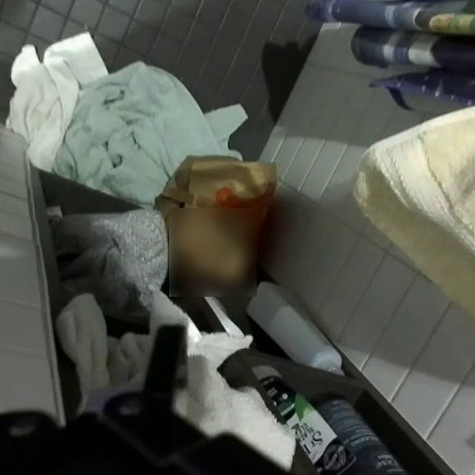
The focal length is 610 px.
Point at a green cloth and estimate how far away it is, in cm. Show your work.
Position in the image: (141, 127)
Edge pixels: (130, 201), (178, 80)
Size in pixels = √((178 - 130)² + (201 - 80)²) = 130 px
Physical size ≈ 24.6 cm
Distance = focal length · physical size / size in pixels = 610 · 24.6 / 130 = 115.4 cm
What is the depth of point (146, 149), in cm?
111.4
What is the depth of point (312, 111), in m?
1.13
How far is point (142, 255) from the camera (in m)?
0.78
